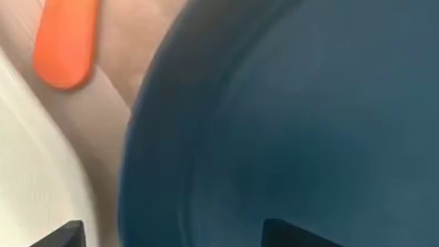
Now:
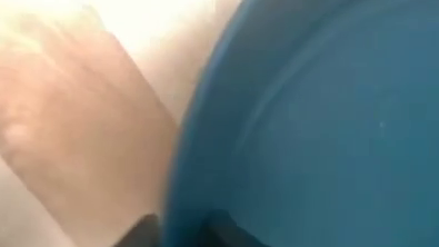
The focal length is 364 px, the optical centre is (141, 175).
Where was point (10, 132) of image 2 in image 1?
[132, 81]
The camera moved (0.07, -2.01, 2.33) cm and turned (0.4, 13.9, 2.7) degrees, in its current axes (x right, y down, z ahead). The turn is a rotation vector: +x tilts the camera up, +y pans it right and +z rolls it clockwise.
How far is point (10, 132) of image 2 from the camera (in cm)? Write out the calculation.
Same point in image 1: (132, 81)
Lens distortion: small
Corrected for the turn = (132, 81) rotated by (-0.4, -13.9, -2.7) degrees = (37, 83)
Shift in y = 83 - 132 = -49 px
Pixels from centre = 83 - 175 = -92 px
Depth = (focal length · move down - pixels from centre · move ahead) / shift = (364 · (-2.01) - (-92) · 2.33) / (-49) = (-731.64 - (-214.36)) / (-49) = -517.28 / (-49) = 10.6 cm
